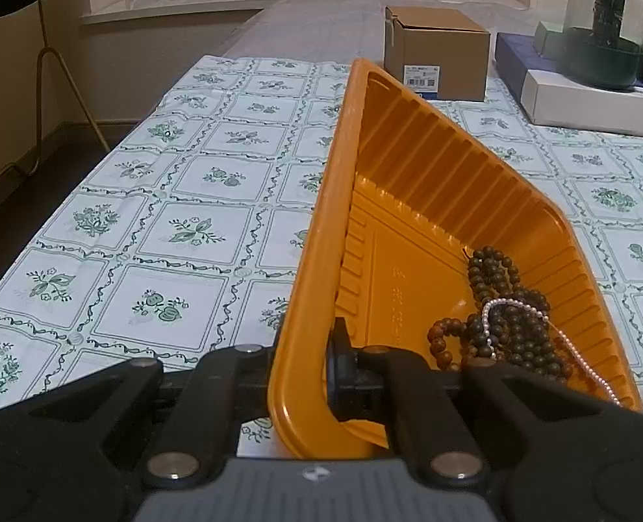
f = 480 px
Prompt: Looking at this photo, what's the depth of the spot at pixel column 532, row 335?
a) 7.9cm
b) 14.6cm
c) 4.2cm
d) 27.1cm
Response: d)

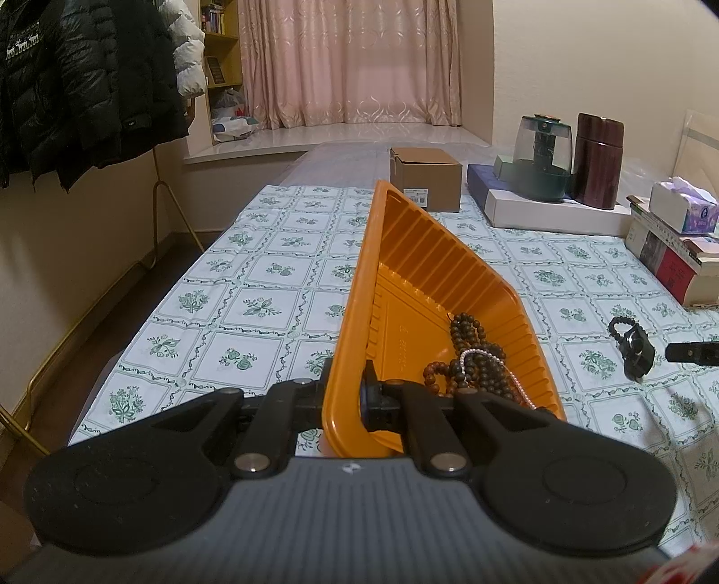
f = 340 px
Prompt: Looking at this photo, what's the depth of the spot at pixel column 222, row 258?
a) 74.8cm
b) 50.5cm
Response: b)

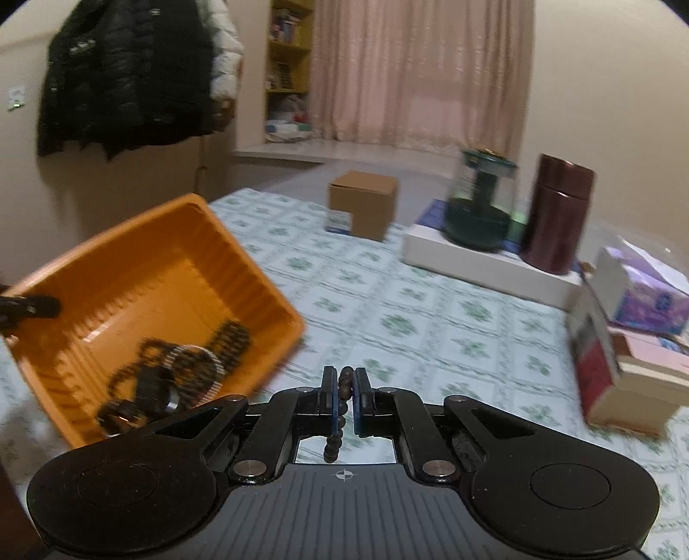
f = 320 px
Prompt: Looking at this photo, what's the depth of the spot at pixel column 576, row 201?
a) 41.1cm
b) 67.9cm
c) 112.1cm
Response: a)

